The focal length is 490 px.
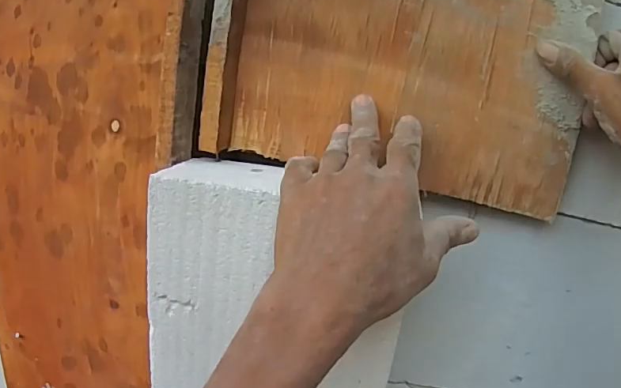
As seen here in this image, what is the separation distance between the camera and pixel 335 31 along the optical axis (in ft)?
1.274

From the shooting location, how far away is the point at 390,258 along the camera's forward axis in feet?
0.888

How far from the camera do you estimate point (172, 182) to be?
1.149ft

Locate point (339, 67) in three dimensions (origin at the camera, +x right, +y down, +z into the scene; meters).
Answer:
(0.024, -0.106, 0.396)

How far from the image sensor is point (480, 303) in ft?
1.408

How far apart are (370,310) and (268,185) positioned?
128 mm

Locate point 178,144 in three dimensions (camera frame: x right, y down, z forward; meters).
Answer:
(-0.112, -0.045, 0.409)

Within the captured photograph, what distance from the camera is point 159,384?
15.32 inches

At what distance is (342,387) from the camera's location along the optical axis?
1.173 ft

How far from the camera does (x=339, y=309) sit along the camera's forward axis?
24.8 cm

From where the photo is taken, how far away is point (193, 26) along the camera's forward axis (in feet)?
1.293

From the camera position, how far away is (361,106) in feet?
1.249

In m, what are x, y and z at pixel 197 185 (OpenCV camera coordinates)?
(-0.080, -0.007, 0.346)
